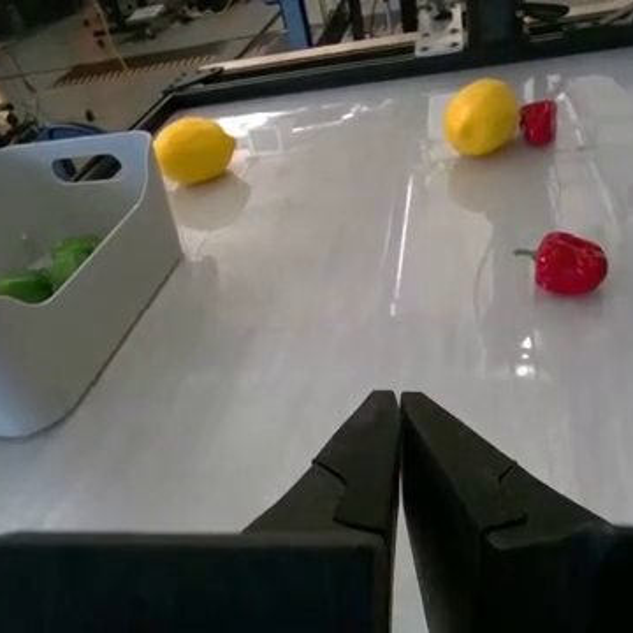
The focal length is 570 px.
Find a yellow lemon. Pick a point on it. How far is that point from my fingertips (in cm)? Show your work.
Where the fingertips would meet: pixel (403, 421), depth ≈ 11.0 cm
Yellow lemon: pixel (192, 143), depth ≈ 46.1 cm
Ahead = object depth − fingertip depth = 46.1 − 11.0 = 35.1 cm
Right of the fingertips ≈ -13.8 cm
Down from the fingertips ≈ -16.4 cm
Total distance = √(ahead² + right² + down²) = √(35.1² + (-13.8)² + (-16.4)²) = 41.1 cm
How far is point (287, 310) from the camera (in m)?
0.325
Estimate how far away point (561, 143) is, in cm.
41.9
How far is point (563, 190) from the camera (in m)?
0.370
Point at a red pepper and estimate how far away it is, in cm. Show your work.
Position in the image: (570, 262)
Edges: (535, 263), (607, 263)
Apparent size = 607 − 535 = 72 px
Real size ≈ 3.4 cm
Depth = focal length × real size / apparent size = 570 × 3.4 / 72 = 26.9 cm
